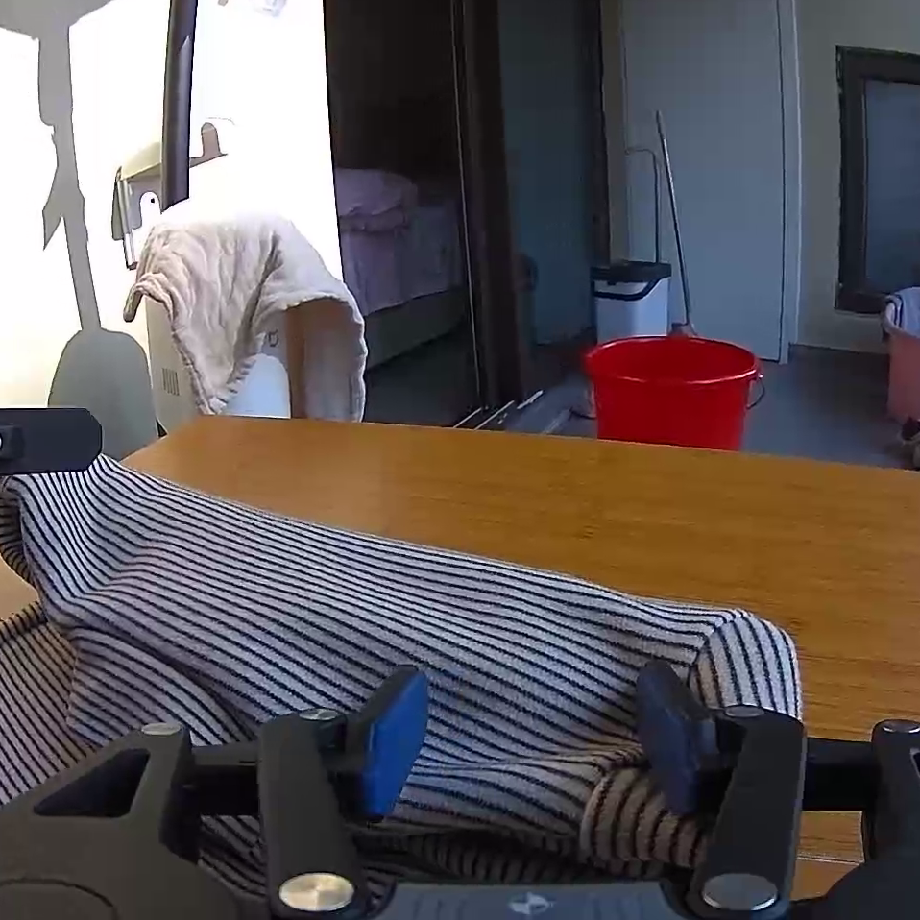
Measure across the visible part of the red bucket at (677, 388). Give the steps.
Physical span ≈ 28.4 cm
Edges: (591, 383), (748, 396)
Apparent span = √((748 - 591)² + (396 - 383)²) = 158 px
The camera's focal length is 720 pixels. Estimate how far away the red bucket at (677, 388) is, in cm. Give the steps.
Distance = focal length × physical span / apparent span = 720 × 28.4 / 158 = 129.4 cm
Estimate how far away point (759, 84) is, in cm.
202.6
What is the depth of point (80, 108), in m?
0.557
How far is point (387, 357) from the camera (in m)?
2.337
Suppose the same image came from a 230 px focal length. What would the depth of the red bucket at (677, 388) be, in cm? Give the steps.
Distance = focal length × physical span / apparent span = 230 × 28.4 / 158 = 41.3 cm
